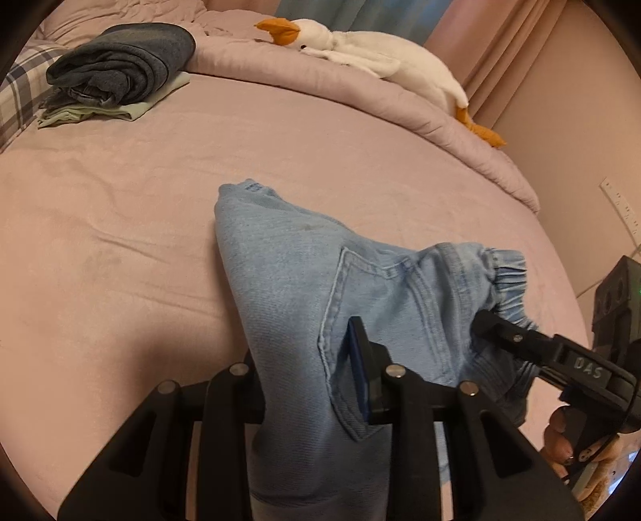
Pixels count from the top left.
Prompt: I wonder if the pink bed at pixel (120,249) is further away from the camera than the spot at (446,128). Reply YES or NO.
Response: NO.

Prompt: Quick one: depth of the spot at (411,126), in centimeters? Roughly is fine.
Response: 48

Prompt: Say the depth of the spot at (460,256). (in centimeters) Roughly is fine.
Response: 15

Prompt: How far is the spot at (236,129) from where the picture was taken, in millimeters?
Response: 254

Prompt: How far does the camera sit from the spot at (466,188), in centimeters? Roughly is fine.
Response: 43

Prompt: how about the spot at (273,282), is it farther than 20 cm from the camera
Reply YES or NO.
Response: NO.

